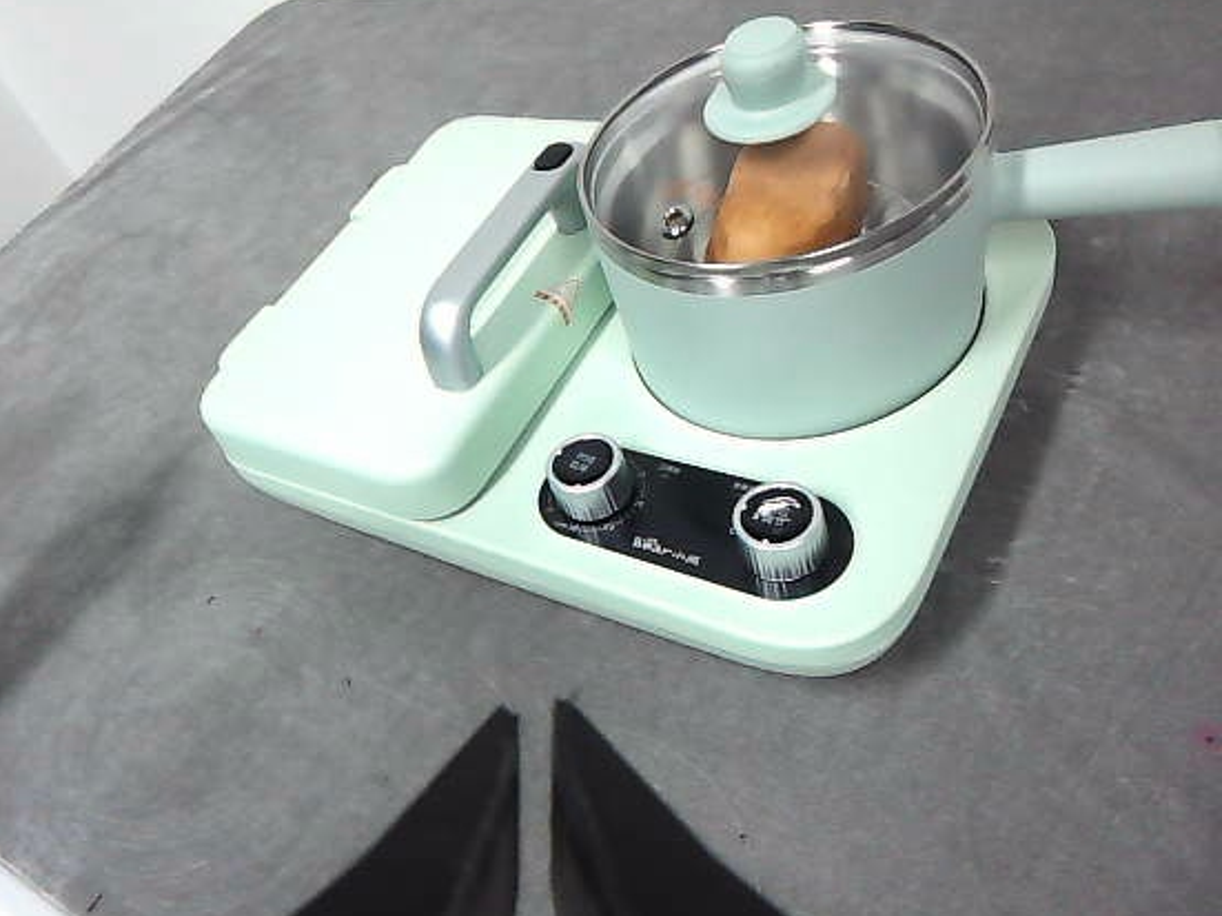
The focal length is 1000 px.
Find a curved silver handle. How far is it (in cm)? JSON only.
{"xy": [544, 191], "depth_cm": 45.2}
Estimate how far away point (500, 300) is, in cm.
45.0
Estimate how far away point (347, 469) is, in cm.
44.4
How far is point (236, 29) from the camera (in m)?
1.118
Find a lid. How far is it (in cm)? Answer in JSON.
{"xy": [914, 94], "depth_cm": 39.8}
